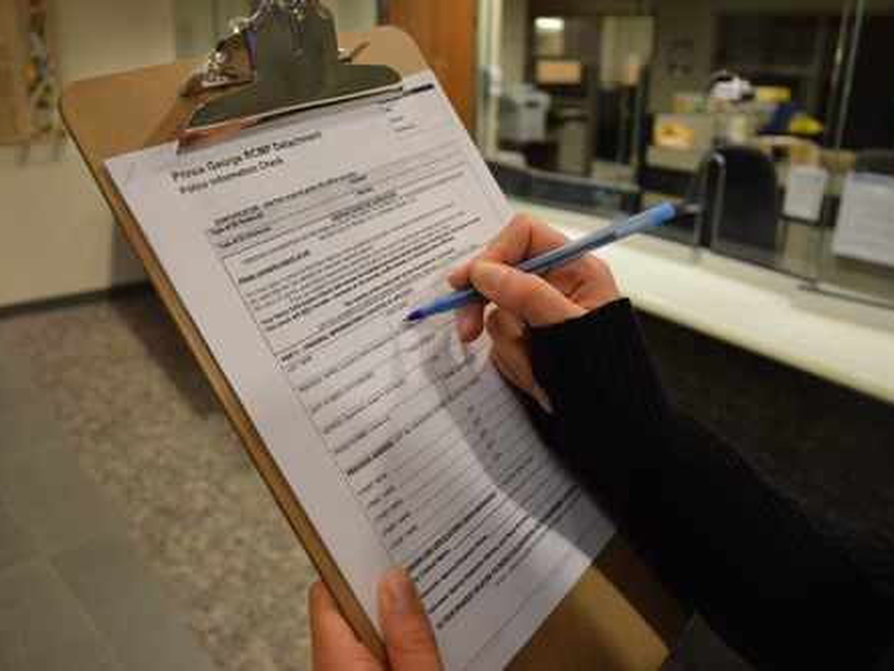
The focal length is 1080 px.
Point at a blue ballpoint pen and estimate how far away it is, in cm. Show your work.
Position in the image: (555, 257)
Edge pixels: (405, 320), (674, 209)
Size in the image = sqrt((674 - 405)**2 + (320 - 209)**2) = 291 px
Physical size ~ 13.5 cm
Depth = focal length * physical size / size in the image = 1080 * 13.5 / 291 = 50.1 cm
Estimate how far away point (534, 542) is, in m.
0.501
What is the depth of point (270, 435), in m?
0.429
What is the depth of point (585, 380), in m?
0.486
